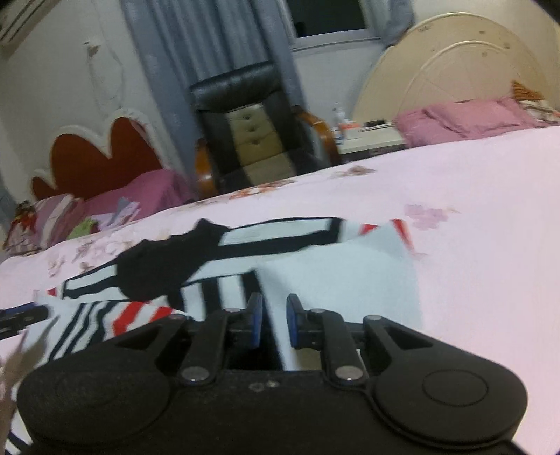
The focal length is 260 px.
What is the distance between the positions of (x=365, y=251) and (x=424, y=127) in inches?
51.72

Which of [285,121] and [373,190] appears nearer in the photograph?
[373,190]

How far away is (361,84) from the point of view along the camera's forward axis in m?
1.28

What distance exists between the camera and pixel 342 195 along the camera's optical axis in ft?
0.94

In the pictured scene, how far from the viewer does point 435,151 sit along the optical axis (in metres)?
0.31

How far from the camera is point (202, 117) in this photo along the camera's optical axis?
111.4 centimetres

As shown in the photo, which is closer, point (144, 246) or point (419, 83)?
point (144, 246)

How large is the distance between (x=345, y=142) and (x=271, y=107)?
430mm

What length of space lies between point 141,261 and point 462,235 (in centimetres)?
35.0

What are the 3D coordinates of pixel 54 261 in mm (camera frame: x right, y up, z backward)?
(-445, -43, -381)

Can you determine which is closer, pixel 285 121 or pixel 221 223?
pixel 221 223

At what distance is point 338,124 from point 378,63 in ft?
1.50

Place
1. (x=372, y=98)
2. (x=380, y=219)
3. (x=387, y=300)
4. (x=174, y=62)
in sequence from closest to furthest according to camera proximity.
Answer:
(x=387, y=300) → (x=380, y=219) → (x=174, y=62) → (x=372, y=98)

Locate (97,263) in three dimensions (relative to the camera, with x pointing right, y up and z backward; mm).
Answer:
(-269, -35, -326)

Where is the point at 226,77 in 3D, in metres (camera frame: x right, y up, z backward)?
(-0.237, 0.773, -1.052)

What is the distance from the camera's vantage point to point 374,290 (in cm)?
18.2

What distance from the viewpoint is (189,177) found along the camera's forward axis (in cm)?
150.9

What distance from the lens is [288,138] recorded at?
1215 mm

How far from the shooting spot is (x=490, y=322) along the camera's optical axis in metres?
0.13

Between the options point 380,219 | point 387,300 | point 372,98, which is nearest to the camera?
point 387,300

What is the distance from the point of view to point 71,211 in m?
1.27

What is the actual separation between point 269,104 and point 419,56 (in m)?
0.96

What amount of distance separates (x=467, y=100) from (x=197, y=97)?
5.349 feet
